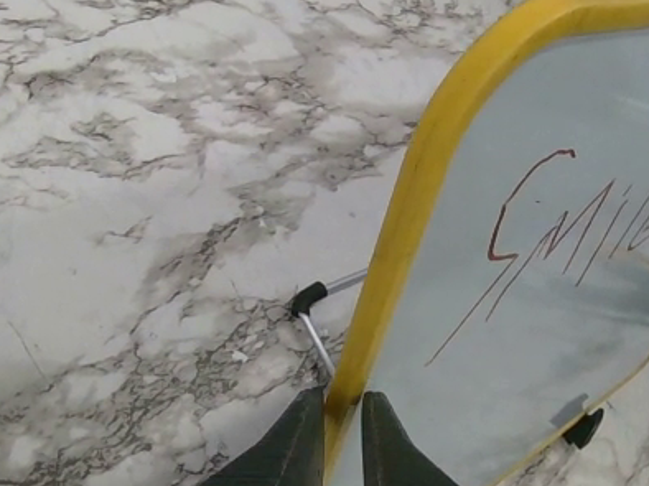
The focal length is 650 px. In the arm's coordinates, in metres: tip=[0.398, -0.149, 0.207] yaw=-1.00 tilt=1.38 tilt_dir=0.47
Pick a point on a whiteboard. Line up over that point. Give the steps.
Whiteboard: at (603, 188)
Where the gripper would land: (343, 405)
Offset right in the image ≈ 0.053 m
Offset up in the image ≈ 0.054 m
Image right, in the arm's axes = (cos(yaw), sin(yaw)) = (cos(-1.00), sin(-1.00)) = (0.540, -0.841)
Image up, in the arm's axes = (-sin(yaw), cos(yaw)) = (0.841, 0.540)
Move = offset right * image right + offset up * image up = 0.053 * (0.540, -0.841) + 0.054 * (0.841, 0.540) = (0.074, -0.015) m
Goal = tip + move = (0.398, -0.149) + (0.074, -0.015) = (0.472, -0.164) m
Distance to move = sqrt(0.074^2 + (-0.015)^2) = 0.076 m
Lined up to begin with (within 0.02 m)? 0.076 >= 0.02, so no
